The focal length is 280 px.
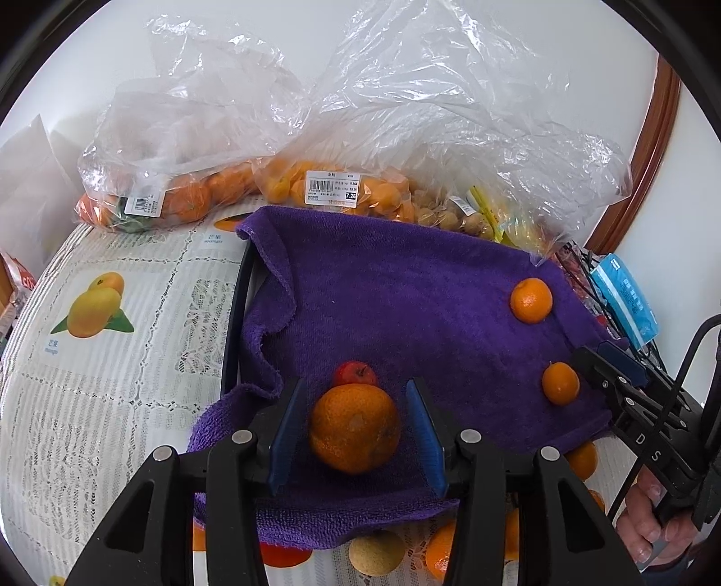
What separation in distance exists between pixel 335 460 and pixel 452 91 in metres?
0.182

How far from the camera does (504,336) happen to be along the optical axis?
0.707 feet

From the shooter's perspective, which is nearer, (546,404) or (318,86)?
(318,86)

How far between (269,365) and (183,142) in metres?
0.167

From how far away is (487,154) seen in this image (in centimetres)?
21.4

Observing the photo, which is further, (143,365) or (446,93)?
(143,365)

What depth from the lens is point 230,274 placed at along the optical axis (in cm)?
19.2

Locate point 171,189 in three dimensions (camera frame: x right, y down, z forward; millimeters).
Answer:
(-157, -105, 180)

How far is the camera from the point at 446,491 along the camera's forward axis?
0.205ft

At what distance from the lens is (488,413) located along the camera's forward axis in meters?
0.162

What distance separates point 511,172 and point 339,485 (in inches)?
11.42

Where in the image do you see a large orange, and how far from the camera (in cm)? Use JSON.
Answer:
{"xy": [355, 433], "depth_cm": 10.2}

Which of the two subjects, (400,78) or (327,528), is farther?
(400,78)

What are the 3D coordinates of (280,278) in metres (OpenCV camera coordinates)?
(-0.049, -0.022, 0.173)

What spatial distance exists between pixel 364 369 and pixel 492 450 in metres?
0.085

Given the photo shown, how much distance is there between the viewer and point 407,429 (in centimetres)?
14.4

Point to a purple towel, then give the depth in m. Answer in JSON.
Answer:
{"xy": [406, 293], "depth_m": 0.218}

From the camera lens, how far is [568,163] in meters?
0.141

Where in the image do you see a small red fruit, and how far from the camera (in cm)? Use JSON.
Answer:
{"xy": [355, 373], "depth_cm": 14.0}

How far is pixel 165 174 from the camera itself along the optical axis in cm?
16.8
